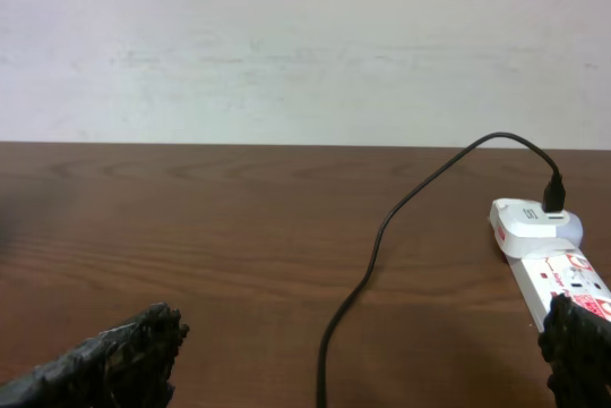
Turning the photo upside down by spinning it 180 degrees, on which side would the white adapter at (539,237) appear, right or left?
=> left
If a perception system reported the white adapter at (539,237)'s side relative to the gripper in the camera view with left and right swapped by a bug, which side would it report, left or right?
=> left
